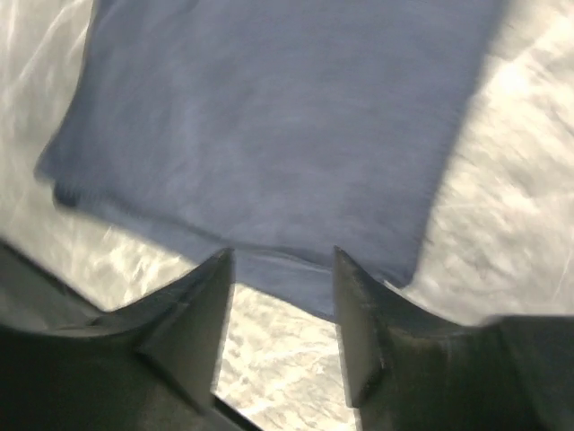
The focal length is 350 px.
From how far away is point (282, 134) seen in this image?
9.84 inches

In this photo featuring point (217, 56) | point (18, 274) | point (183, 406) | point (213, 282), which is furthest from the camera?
point (18, 274)

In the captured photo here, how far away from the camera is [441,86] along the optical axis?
21.8 centimetres

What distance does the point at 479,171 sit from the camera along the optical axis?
21.8 cm

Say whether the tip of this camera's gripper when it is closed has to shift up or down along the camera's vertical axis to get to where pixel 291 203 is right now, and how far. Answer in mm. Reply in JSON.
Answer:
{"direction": "up", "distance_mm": 26}

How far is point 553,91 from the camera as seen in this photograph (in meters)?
0.203

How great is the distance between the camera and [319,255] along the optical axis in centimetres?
25.4

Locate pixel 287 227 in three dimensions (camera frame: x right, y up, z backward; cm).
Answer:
(-0.5, -1.0, -25.9)

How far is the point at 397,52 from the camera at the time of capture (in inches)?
8.78

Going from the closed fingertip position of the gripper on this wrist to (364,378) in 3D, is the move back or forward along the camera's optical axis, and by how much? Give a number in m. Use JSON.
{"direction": "back", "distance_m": 0.066}

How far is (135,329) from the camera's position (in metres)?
0.067

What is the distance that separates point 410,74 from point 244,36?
0.396 feet

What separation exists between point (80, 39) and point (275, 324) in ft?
0.967

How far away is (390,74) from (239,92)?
0.107 metres

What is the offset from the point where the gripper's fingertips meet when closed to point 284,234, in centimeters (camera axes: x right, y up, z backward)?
(-0.1, 0.3, -11.1)

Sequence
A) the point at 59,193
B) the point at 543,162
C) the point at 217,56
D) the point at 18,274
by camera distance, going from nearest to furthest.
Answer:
the point at 543,162 → the point at 217,56 → the point at 59,193 → the point at 18,274

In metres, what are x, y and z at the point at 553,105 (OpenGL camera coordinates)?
(0.152, 0.063, -0.204)

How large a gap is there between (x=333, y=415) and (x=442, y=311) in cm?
11.5

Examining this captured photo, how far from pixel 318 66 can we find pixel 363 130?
2.11 inches

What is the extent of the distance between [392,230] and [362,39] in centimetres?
12.6

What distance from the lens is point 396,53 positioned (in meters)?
0.223

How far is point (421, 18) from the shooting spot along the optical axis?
21.8 centimetres

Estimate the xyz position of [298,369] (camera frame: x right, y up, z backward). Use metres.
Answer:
(0.003, -0.118, -0.267)

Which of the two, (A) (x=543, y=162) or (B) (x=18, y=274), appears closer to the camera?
(A) (x=543, y=162)

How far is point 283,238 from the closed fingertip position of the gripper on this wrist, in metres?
0.112

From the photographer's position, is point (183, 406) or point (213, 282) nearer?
point (183, 406)

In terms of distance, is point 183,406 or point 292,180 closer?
point 183,406
